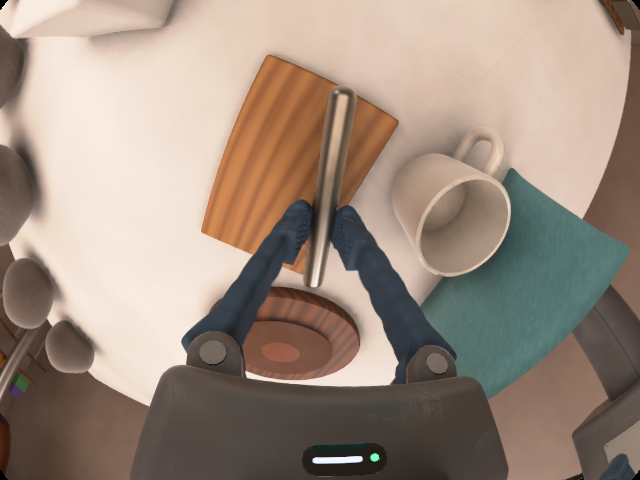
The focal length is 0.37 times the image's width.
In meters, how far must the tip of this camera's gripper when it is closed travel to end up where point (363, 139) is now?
0.08

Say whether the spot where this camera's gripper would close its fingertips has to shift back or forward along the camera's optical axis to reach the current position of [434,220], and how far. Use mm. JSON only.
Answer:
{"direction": "forward", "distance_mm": 43}

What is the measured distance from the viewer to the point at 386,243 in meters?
0.24

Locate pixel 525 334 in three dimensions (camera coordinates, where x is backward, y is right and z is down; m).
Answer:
(-0.129, 0.165, 0.076)

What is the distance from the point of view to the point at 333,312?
0.27 m

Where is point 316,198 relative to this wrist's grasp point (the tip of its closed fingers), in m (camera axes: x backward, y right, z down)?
(0.018, -0.004, -0.015)

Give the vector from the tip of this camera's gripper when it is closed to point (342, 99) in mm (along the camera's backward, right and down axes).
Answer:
(55, 12, -68)

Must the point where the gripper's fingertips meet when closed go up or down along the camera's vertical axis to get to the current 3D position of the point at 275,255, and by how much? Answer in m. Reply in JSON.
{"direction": "down", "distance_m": 0.021}

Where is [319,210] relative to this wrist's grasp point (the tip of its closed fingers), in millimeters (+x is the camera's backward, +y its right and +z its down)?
(16, -2, -7)

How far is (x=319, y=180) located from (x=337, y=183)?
1.2 centimetres

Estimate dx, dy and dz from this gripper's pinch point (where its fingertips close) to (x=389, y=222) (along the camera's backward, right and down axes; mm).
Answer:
(-51, 67, -4)

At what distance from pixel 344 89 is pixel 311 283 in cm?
14.7

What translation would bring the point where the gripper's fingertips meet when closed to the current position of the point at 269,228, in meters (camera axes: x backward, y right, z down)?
(-0.045, -0.049, 0.002)

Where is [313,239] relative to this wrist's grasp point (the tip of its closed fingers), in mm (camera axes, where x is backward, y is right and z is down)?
(3, -6, 13)

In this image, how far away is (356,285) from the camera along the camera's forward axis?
0.27 m

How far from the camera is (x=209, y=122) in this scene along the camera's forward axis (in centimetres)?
17.3

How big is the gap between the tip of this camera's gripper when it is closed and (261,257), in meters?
0.07

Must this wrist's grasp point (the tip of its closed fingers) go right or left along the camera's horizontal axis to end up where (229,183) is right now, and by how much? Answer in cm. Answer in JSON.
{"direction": "left", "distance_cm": 8.2}

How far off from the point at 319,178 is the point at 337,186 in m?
0.01

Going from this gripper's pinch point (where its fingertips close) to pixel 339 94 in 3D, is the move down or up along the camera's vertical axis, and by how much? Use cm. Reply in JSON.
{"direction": "up", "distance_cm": 7.2}
